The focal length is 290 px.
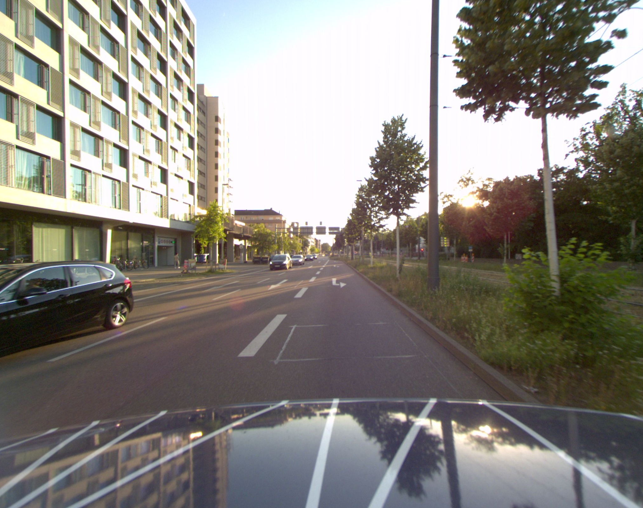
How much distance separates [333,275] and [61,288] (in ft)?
52.9

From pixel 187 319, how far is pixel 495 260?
46359 millimetres

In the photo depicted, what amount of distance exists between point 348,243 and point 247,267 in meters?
23.1

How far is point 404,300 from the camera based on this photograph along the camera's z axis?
841 centimetres

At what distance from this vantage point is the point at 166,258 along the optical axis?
37260mm

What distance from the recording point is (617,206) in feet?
41.2

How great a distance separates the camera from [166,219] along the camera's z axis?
3085 centimetres

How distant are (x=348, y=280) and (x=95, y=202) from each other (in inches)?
782

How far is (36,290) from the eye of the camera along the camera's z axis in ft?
18.2

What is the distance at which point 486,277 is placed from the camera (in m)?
15.5

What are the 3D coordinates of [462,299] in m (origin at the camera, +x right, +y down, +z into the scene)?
(3.73, 1.21, 7.35)

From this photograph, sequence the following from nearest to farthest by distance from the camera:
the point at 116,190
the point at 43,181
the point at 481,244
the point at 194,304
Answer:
the point at 194,304 → the point at 43,181 → the point at 116,190 → the point at 481,244

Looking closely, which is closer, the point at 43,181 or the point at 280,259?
the point at 43,181

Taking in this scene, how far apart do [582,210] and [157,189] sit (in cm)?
4791

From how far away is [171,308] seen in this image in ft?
32.4

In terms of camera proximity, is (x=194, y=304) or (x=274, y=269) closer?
(x=194, y=304)

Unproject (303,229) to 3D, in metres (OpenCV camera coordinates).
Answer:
(-3.61, -5.00, 60.73)

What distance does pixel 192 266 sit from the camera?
2379 cm

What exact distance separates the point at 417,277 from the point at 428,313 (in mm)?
4862

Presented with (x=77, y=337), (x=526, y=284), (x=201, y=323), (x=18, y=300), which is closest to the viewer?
(x=526, y=284)

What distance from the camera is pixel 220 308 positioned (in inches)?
370

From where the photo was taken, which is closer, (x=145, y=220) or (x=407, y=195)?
(x=407, y=195)

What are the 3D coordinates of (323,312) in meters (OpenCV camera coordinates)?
(0.10, 1.66, 8.11)
